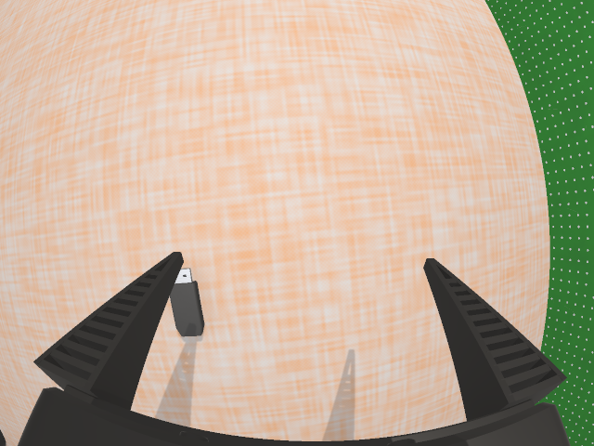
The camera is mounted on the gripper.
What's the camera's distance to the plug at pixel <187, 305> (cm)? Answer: Depth: 15.5 centimetres.
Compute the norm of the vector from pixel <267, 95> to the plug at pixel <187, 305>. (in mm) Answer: Approximately 147 millimetres.
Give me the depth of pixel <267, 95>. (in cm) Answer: Estimated at 17.0 centimetres.
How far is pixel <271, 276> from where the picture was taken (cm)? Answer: It's 16.9 centimetres away.
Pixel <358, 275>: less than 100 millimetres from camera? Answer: No
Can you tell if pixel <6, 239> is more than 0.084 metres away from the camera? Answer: Yes
